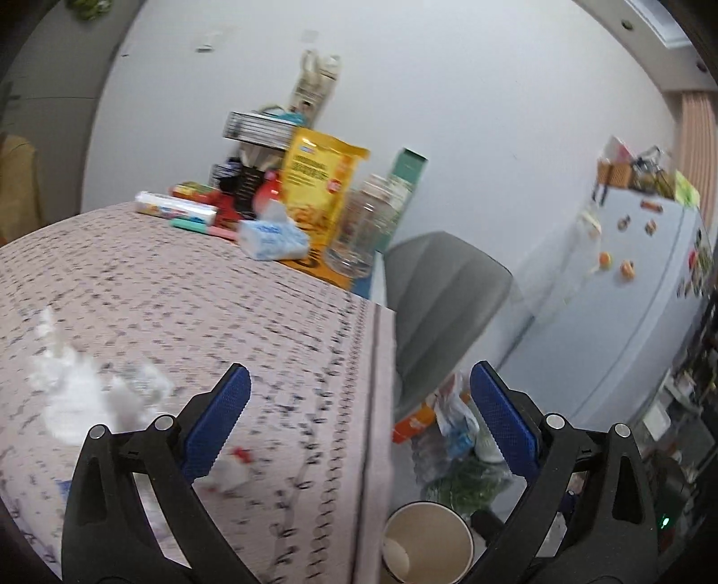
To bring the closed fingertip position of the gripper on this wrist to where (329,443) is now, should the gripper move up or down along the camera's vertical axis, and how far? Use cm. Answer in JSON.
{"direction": "down", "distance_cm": 11.3}

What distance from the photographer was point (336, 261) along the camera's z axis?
1.970 ft

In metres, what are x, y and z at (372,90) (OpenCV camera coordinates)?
(0.048, -0.697, 0.791)

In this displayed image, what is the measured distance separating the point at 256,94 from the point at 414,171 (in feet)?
2.254

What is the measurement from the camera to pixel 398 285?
3.096ft

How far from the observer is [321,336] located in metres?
0.384

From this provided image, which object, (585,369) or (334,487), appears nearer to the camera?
(334,487)

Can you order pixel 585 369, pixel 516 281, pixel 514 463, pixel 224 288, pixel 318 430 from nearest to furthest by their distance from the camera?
1. pixel 514 463
2. pixel 318 430
3. pixel 224 288
4. pixel 585 369
5. pixel 516 281

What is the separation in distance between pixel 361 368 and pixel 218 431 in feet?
0.947

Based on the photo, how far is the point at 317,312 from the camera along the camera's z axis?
435 mm

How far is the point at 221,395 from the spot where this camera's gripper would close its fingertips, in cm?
6.7

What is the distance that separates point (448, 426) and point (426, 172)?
0.963 metres

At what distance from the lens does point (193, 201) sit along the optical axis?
511 mm

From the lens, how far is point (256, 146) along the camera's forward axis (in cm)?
75.7

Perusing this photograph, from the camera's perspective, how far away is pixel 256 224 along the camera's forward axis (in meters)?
0.494

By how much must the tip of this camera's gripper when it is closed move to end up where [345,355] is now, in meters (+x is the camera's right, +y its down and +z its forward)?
(-0.017, 0.056, 0.236)

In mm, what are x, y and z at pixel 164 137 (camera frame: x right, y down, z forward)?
(-883, -685, 885)

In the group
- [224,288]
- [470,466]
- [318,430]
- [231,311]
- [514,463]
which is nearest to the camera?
[514,463]

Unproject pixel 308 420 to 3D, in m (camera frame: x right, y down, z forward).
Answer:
(-0.049, 0.130, 0.248)

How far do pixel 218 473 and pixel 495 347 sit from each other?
121.1 cm

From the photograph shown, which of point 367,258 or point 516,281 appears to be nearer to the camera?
point 367,258

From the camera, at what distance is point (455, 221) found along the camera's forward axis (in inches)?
36.85

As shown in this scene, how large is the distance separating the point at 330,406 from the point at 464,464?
33.89 inches

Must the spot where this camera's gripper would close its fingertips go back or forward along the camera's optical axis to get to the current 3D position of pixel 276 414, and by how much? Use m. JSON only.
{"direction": "forward", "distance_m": 0.108}

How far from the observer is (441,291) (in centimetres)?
85.3

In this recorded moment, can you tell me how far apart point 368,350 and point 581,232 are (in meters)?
1.031

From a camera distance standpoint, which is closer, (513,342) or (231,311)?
(231,311)
